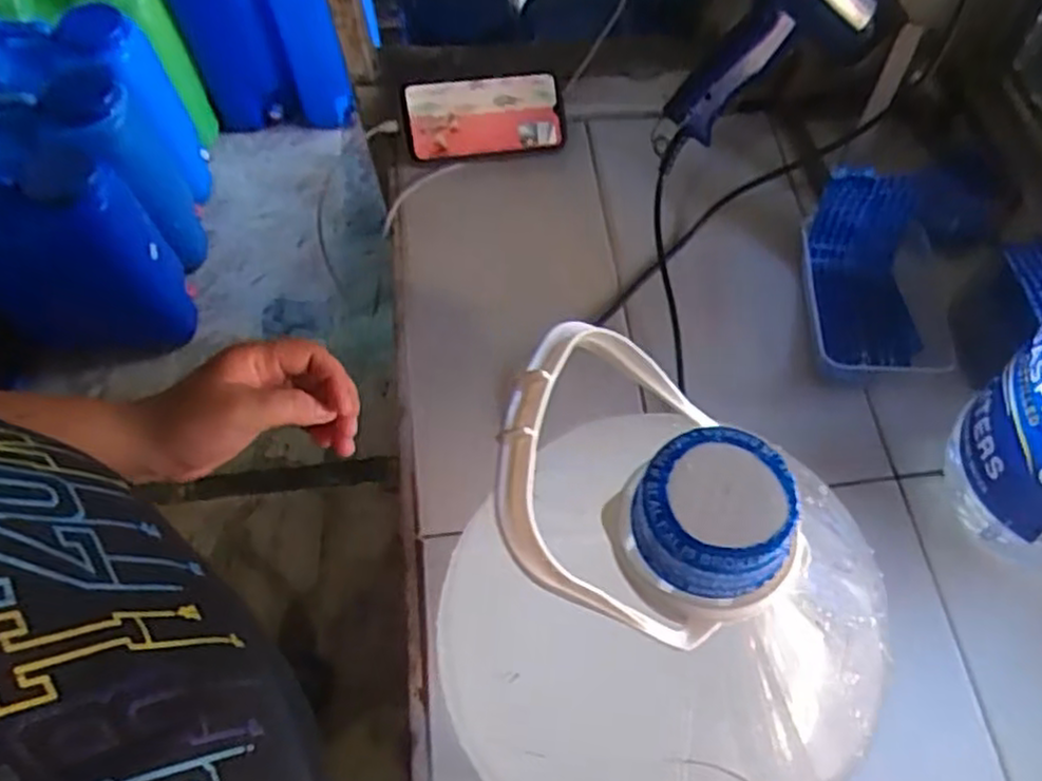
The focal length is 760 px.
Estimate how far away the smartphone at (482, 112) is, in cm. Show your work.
Edges: (404, 126), (563, 111)
Real size across the line of sight ≈ 15.7 cm
Apparent size = √((563 − 404)² + (126 − 111)²) = 160 px
Distance from the camera = focal length × real size ÷ apparent size = 760 × 15.7 ÷ 160 = 74.6 cm
